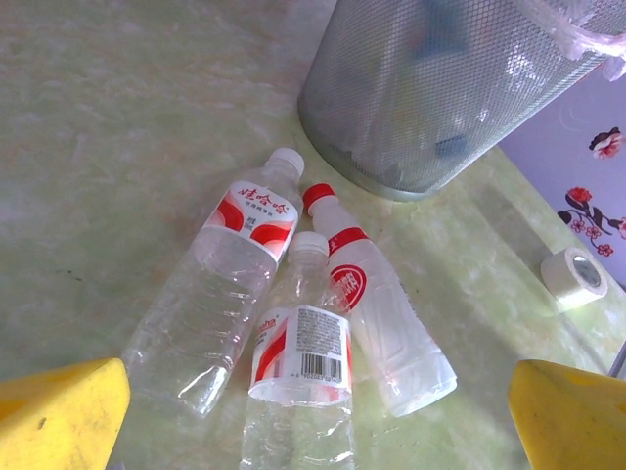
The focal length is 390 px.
right of the claw: the red-capped bottle seen at (377, 303)?
yes
how far to strafe and how far to raise or lower to aim at the bin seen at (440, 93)
Move 10.0 centimetres to the right and 2.0 centimetres up to align with the bin.
Relative to my fingertips, how far to the side is the red-labelled bottle seen at (301, 354)?
Approximately 1.0 centimetres to the left.
Which way should I jog the tool to line it up with the white-capped bottle seen at (226, 284), left or right?
My answer: left.
